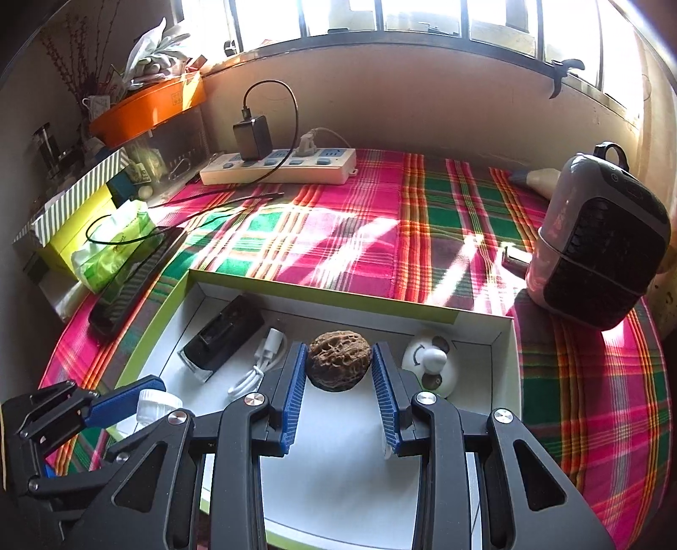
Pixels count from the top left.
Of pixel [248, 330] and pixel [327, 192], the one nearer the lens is pixel [248, 330].
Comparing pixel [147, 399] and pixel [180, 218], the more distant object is pixel [180, 218].
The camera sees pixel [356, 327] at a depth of 18 centimeters.
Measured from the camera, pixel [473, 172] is 33 centimeters away.
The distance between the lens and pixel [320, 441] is 13 centimeters.
